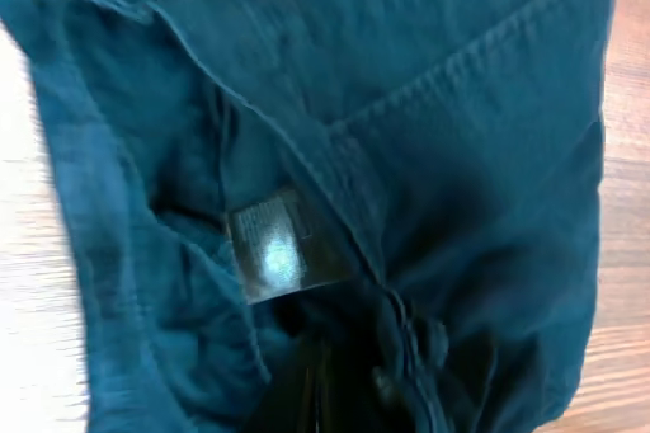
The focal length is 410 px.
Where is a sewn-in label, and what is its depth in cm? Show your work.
Location: (273, 239)
Opposite edges: (272, 196), (299, 289)
Size in pixels = √((299 − 272)² + (289 − 196)²) = 97 px
Real size ≈ 4.0 cm
Distance = focal length × real size ÷ size in pixels = 410 × 4.0 ÷ 97 = 16.9 cm
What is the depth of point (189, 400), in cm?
19.7
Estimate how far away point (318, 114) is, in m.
0.153
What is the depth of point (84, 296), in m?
0.181
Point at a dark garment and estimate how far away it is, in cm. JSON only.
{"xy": [394, 95], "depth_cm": 15.2}
